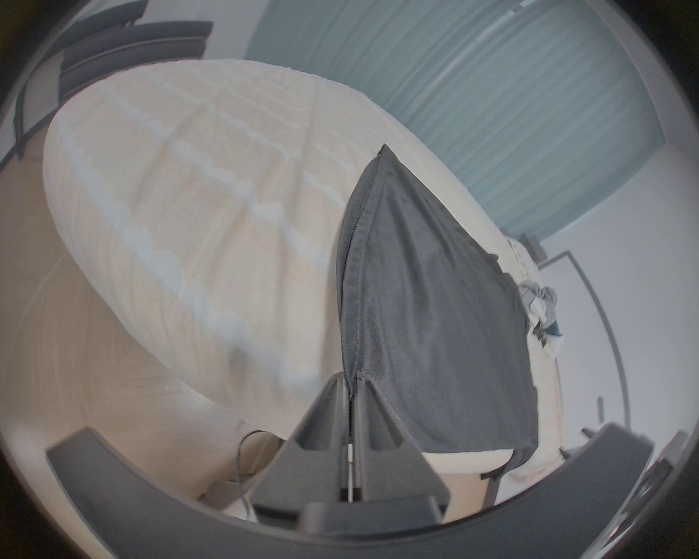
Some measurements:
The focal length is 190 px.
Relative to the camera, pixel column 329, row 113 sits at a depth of 12 inches.
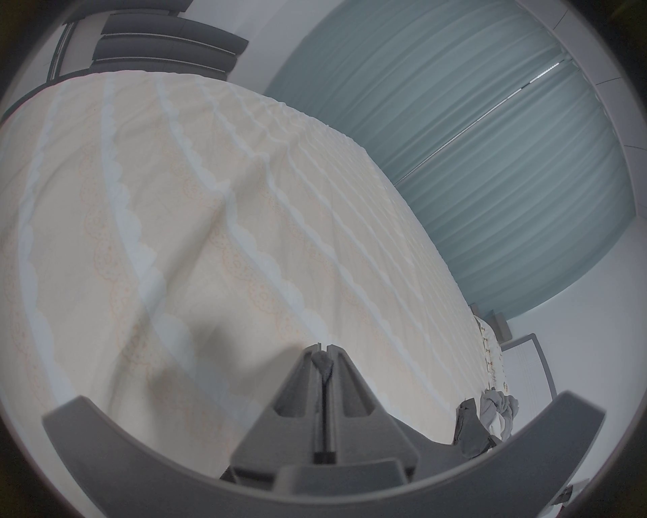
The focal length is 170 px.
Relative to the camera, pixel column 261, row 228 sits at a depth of 6 inches.
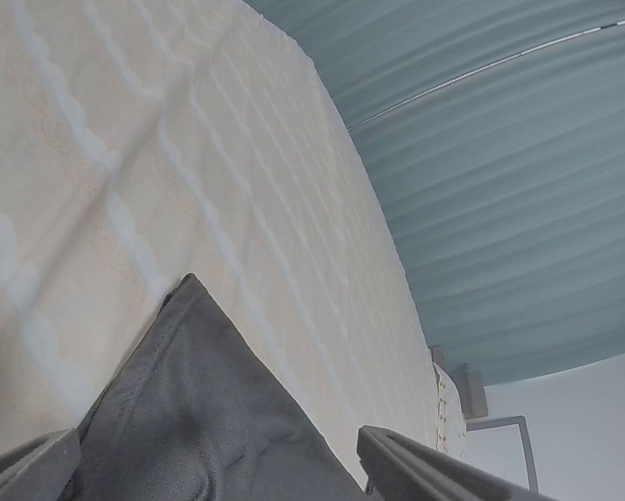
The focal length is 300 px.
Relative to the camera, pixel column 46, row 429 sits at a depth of 3 inches.
